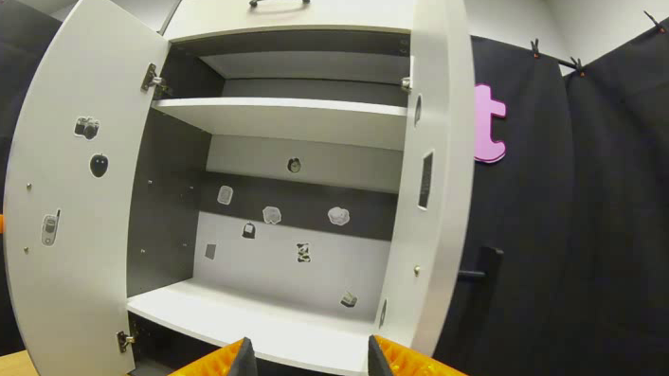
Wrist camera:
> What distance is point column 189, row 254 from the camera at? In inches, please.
31.2
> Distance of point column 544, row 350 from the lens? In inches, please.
29.6
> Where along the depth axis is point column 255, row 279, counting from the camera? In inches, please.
31.2
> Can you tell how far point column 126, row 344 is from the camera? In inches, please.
19.5
